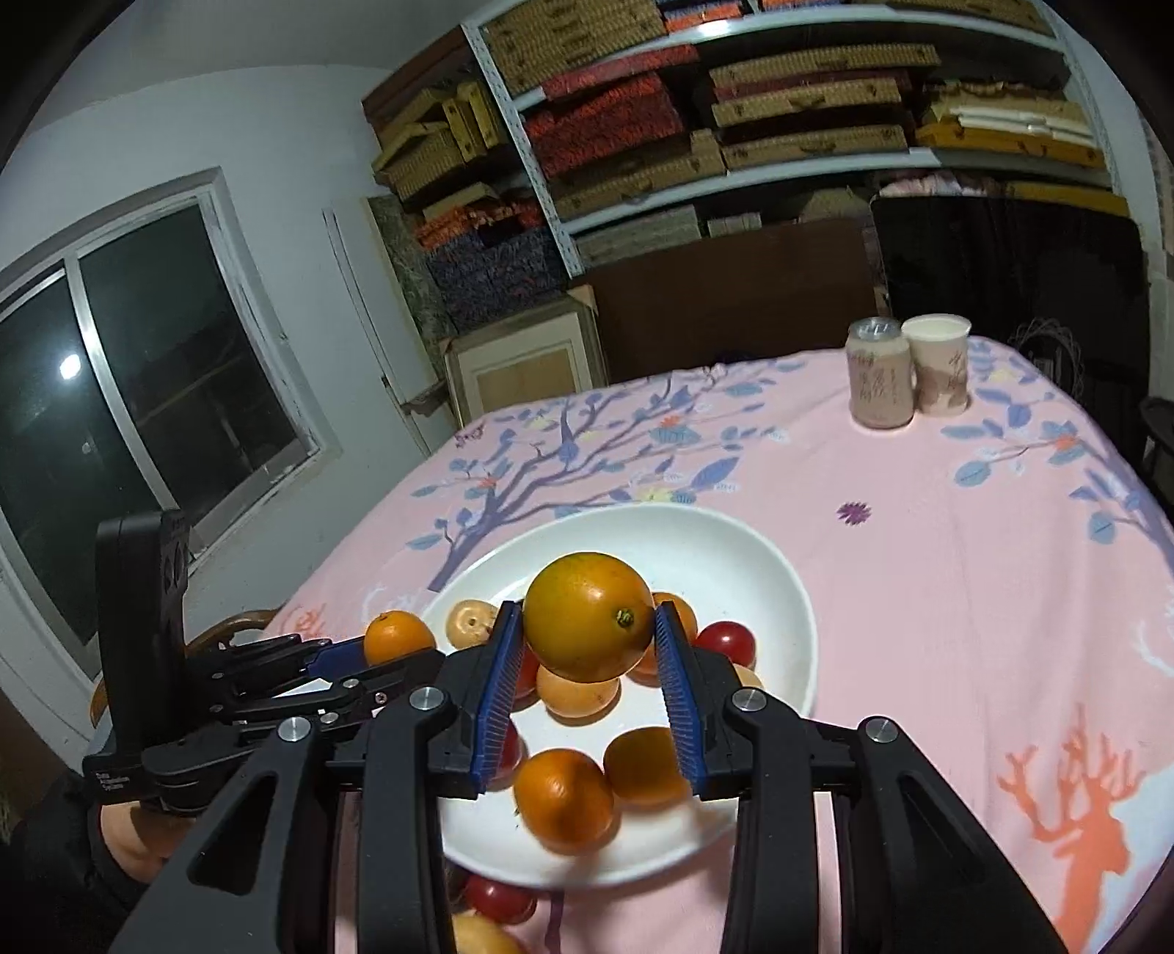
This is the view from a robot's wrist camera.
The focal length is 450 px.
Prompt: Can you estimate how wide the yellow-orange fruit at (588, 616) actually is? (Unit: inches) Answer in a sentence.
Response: From the image, the width of the yellow-orange fruit at (588, 616) is estimated at 1.4 in.

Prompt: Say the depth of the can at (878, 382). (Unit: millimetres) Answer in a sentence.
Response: The camera sees the can at (878, 382) at a depth of 330 mm.

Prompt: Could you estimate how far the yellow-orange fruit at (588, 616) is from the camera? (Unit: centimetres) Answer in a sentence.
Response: The yellow-orange fruit at (588, 616) appears at a camera distance of 11.4 cm.

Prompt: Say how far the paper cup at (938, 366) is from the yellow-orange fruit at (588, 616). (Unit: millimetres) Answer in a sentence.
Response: distance from the paper cup at (938, 366) to the yellow-orange fruit at (588, 616) is roughly 394 mm

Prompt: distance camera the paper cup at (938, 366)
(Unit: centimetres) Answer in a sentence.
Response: From the viewpoint of this photo, the paper cup at (938, 366) is 30.2 cm away.

